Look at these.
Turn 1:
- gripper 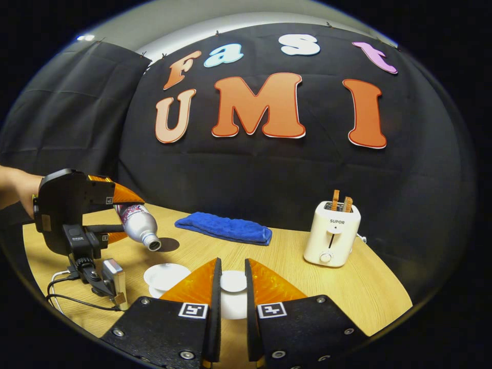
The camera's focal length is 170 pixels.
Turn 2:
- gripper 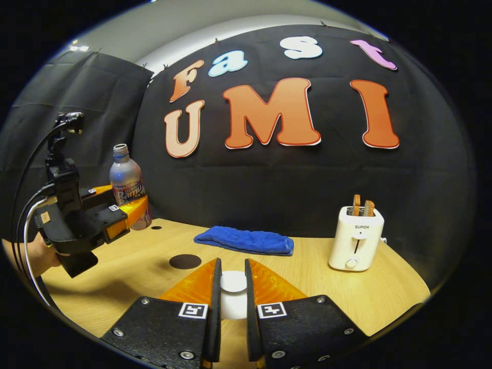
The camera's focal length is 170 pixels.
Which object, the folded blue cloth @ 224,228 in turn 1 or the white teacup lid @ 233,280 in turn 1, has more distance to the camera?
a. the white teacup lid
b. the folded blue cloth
b.
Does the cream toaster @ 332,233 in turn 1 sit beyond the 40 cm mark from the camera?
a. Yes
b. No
b.
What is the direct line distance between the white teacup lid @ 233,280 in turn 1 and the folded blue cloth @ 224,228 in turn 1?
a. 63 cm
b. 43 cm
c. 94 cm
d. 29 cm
b.
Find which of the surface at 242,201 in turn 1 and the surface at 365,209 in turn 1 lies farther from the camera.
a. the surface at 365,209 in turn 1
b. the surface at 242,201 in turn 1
b.
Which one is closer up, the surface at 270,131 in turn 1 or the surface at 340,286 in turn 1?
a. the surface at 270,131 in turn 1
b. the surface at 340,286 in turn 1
b.
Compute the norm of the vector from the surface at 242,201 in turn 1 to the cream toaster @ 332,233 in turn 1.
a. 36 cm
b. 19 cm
a.
